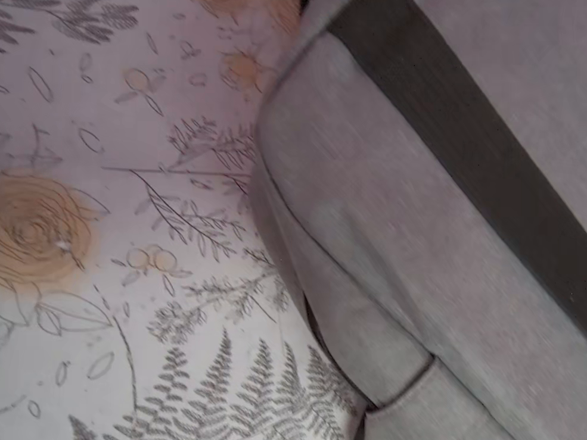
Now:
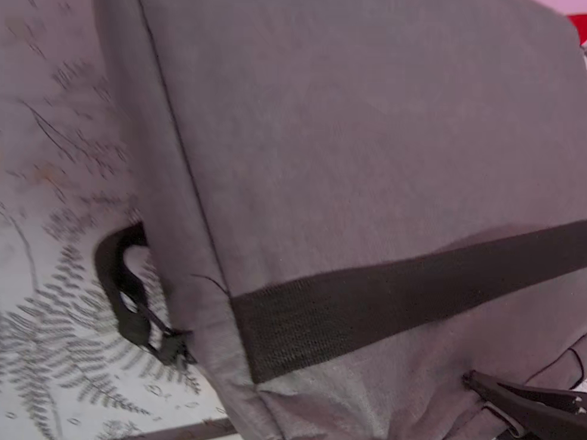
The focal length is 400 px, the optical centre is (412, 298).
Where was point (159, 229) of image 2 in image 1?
moved
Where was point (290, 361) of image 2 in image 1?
moved
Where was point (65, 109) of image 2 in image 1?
[181, 179]
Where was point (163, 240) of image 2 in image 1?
moved
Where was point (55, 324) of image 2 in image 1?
out of view
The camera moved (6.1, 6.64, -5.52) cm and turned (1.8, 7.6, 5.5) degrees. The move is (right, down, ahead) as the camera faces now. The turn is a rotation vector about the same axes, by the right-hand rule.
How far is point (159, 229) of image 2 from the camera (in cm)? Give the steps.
Same point in image 1: it moved, so can't triangulate
Depth by eye ≈ 16.7 cm
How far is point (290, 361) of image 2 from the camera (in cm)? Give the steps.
Same point in image 1: it moved, so can't triangulate
Depth by eye ≈ 17.6 cm
